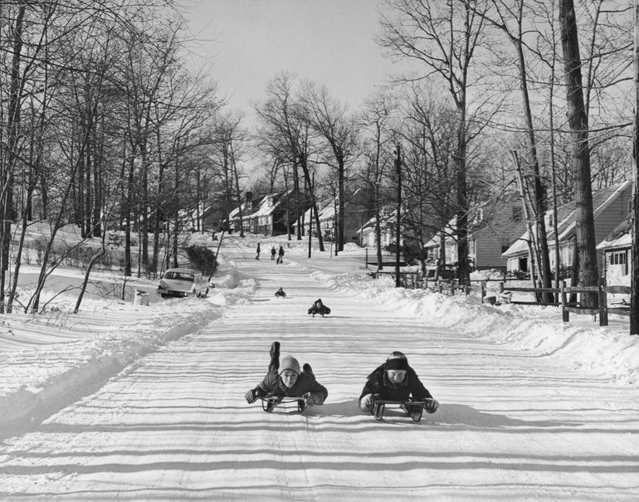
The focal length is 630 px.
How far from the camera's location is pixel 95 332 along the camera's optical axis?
47.5ft

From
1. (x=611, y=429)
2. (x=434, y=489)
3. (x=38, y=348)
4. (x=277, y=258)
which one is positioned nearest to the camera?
(x=434, y=489)

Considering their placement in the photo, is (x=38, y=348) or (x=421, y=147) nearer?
(x=38, y=348)

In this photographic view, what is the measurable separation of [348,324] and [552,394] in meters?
10.1

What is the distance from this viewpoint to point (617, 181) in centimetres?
7350

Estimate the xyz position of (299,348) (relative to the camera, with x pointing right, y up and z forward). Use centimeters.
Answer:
(-41, -195, 1265)

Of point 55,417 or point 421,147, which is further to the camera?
point 421,147

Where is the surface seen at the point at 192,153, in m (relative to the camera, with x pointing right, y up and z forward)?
(-7.93, 6.09, 39.25)

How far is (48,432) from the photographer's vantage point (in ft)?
20.2

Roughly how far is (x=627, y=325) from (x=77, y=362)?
13.1 metres

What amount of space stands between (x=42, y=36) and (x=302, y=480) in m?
11.8

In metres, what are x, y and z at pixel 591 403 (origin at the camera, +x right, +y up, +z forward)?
(3.30, -1.85, 7.65)

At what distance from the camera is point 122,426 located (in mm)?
6449

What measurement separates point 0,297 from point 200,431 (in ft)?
45.5

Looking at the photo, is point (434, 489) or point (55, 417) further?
point (55, 417)

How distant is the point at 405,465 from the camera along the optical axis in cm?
517

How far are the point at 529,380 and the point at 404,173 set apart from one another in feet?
126

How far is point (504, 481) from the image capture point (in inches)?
188

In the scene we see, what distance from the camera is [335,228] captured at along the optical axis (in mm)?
79875

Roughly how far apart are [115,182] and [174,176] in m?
19.1

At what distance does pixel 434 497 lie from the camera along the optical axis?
175 inches

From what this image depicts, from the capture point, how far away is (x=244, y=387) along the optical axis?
850cm

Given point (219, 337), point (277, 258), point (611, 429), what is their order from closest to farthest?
point (611, 429) < point (219, 337) < point (277, 258)
